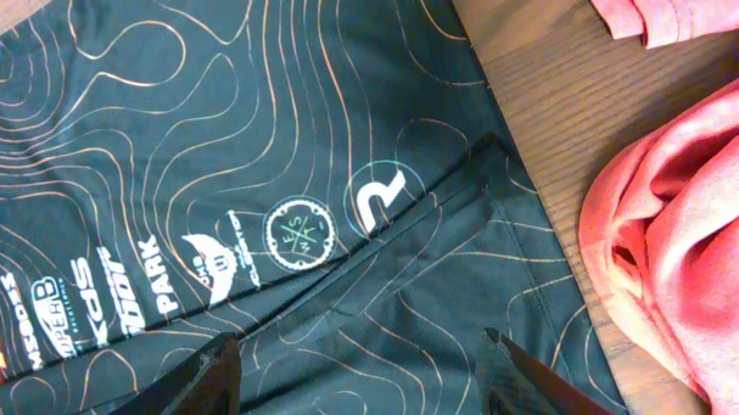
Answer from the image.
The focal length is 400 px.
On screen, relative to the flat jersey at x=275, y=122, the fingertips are lower.
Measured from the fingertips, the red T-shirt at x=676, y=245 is 15 centimetres away.
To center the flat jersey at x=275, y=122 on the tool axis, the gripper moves 5 centimetres left and 3 centimetres up.
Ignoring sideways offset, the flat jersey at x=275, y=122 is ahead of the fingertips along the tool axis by 16 centimetres.
